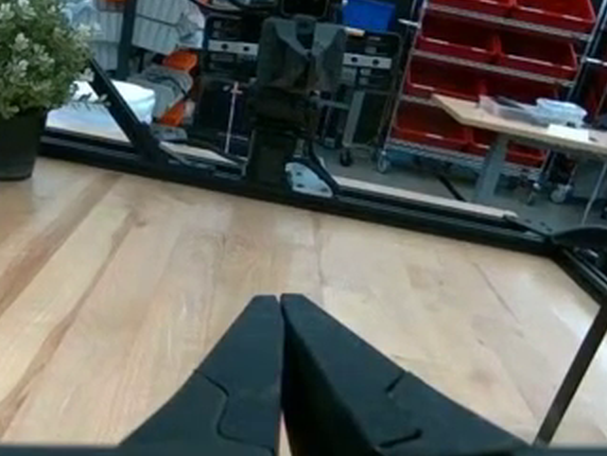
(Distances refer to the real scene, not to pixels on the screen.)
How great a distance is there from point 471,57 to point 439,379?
4.261 meters

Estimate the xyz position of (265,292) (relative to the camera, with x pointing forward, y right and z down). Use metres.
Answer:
(0.527, -0.034, 0.055)

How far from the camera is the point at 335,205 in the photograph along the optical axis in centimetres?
76.7

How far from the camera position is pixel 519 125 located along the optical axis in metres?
2.702

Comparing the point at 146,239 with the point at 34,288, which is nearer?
the point at 34,288

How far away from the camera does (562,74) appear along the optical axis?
444.0cm

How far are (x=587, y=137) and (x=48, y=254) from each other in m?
2.714

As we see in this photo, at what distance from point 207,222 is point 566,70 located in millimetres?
4365

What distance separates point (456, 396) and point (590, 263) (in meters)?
0.383

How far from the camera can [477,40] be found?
14.599ft

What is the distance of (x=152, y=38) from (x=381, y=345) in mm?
2440

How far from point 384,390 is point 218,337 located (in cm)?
38.3

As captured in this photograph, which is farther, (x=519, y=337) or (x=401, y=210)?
(x=401, y=210)

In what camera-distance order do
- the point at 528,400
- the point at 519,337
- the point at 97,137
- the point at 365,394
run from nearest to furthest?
the point at 365,394, the point at 528,400, the point at 519,337, the point at 97,137

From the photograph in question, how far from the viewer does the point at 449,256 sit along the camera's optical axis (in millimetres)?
725

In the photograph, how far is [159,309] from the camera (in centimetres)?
45.9

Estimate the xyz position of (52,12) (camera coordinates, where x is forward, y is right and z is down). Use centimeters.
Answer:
(55.6, -24.1, -20.8)

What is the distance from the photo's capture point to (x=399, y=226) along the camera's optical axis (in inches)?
30.62

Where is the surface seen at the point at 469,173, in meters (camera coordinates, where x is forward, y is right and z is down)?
(4.855, 1.235, -0.419)

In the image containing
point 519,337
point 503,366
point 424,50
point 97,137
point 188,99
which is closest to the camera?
point 503,366

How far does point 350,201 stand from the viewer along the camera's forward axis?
0.780 meters

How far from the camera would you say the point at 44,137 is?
0.735m
